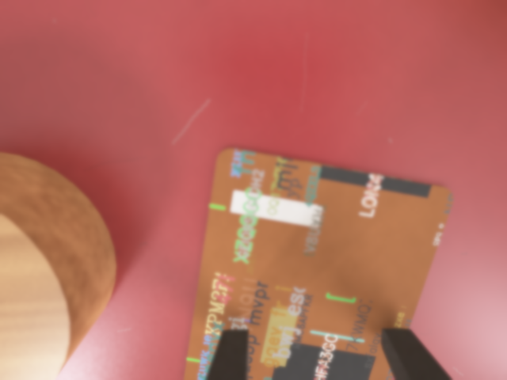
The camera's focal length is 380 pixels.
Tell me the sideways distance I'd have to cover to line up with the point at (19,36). Centering the tool tip on the point at (19,36) calls for a sideways translation of 0.065 m left.
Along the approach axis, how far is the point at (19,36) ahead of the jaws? The forward offset of the point at (19,36) from the gripper's fingertips along the gripper's pointing direction is 0.005 m.
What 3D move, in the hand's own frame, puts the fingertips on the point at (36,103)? Relative to the jaws and in their own frame, the point at (36,103) is 0.063 m left, 0.056 m up and 0.005 m forward.
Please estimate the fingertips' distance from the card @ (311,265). The card @ (311,265) sits 0.018 m from the gripper's fingertips.
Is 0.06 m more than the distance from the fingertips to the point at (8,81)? No.
